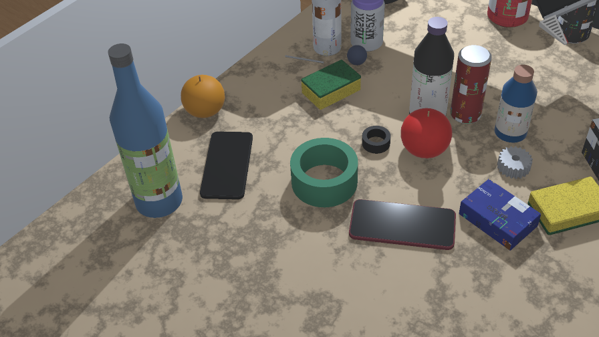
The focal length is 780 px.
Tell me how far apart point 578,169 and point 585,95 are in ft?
0.60

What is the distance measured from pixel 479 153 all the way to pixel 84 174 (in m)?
0.84

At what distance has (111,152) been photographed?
169.3cm

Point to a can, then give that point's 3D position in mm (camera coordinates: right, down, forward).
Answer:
(470,83), at (277, -137, 1260)

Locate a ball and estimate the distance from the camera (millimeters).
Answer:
[357, 55], 1419 millimeters

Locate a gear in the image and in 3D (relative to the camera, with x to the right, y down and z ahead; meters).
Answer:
(515, 162), at (0.343, -0.009, 1.236)

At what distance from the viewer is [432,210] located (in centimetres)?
119.2

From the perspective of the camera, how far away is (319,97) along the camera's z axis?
1345 mm

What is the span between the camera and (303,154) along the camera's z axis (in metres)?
1.24

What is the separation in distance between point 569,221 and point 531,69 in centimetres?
24.6

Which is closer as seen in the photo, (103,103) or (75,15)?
(75,15)

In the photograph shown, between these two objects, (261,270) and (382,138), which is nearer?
(261,270)

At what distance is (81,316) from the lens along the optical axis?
109.8 cm

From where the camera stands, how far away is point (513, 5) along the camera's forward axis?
4.793ft

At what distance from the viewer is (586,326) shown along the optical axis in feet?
3.46

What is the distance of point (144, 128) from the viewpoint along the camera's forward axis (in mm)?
1079

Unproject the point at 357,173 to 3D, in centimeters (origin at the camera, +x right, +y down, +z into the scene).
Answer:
(9.1, 0.8, 121.9)

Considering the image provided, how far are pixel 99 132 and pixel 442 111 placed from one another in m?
0.74

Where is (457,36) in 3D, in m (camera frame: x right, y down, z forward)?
(0.304, -0.254, 1.494)

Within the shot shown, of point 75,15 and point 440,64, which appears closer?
point 440,64

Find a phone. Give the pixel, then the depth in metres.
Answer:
(403, 224), 1.177 metres
